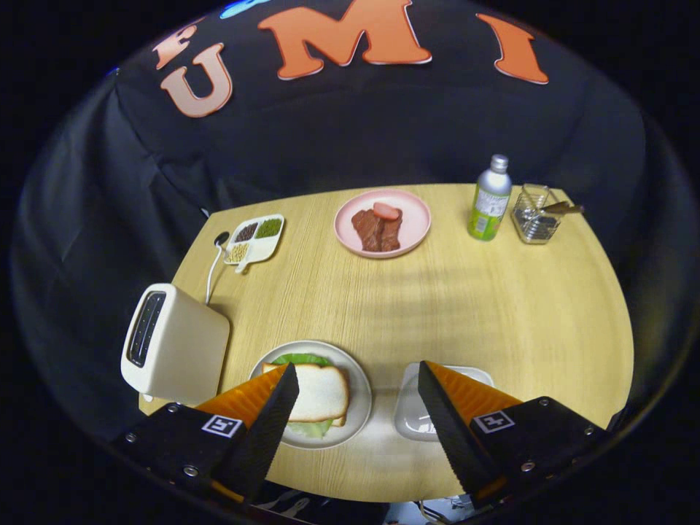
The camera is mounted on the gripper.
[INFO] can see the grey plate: Yes.
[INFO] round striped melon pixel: Round striped melon not found.
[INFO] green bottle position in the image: (489, 200)
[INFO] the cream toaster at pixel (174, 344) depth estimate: 267 millimeters.
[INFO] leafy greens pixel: (301, 359)
